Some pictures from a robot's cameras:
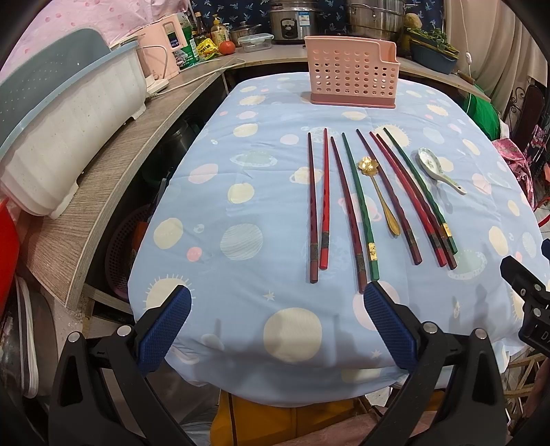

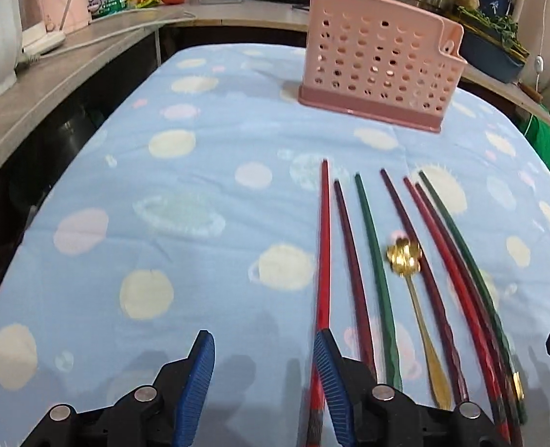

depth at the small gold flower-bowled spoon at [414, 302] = 0.179 metres
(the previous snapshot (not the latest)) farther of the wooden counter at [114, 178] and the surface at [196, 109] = the surface at [196, 109]
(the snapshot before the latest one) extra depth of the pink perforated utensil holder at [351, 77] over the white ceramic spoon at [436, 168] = 0.075 metres
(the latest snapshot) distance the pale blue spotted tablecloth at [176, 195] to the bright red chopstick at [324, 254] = 0.119 metres
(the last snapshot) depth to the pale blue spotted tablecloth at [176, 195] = 0.221 metres
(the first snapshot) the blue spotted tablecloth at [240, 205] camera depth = 0.257 metres
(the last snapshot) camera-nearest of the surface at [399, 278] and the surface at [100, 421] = the surface at [100, 421]
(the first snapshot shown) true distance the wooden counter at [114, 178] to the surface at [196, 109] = 0.503 metres
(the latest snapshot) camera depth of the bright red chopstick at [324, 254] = 0.196 metres
